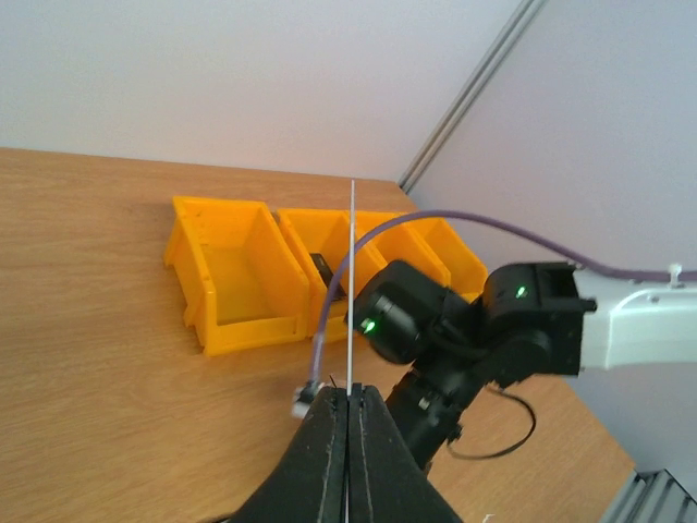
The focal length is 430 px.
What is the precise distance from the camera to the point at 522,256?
838 millimetres

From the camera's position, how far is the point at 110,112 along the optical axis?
559 mm

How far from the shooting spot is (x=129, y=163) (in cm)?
60.4

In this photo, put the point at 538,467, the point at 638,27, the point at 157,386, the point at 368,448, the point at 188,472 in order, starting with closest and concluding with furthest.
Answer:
the point at 368,448
the point at 188,472
the point at 157,386
the point at 538,467
the point at 638,27

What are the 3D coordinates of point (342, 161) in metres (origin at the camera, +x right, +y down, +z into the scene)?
(-0.005, -0.198, 0.873)

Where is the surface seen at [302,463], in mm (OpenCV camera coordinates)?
(-6, 29, 61)

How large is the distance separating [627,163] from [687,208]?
11.2cm

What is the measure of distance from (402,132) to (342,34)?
0.951 feet

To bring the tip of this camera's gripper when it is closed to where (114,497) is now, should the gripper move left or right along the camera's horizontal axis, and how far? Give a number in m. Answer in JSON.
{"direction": "left", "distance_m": 0.177}

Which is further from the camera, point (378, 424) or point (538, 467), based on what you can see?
point (538, 467)

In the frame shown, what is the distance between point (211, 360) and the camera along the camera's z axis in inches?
17.57

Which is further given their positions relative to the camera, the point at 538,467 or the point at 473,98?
the point at 473,98

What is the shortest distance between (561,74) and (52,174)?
0.825 m

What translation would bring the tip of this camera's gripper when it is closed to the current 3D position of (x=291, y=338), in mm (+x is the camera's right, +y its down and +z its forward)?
(-61, 56, 386)

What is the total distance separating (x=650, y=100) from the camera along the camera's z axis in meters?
0.675

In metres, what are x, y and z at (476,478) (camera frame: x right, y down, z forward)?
(0.155, 0.260, 0.499)

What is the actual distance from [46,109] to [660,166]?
88.2 centimetres

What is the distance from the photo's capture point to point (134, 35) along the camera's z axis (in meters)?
0.506

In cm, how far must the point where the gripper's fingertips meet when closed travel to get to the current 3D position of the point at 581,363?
24.9

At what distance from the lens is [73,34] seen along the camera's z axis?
1.553 feet

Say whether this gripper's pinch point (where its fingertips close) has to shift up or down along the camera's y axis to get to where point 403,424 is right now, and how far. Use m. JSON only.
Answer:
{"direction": "down", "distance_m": 0.094}

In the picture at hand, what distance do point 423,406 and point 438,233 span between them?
50.6 cm

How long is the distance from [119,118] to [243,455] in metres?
0.463

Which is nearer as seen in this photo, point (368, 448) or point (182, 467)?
point (368, 448)

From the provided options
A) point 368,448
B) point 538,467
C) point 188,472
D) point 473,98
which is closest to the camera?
point 368,448

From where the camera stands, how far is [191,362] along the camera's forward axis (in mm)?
433

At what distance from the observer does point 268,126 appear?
711 millimetres
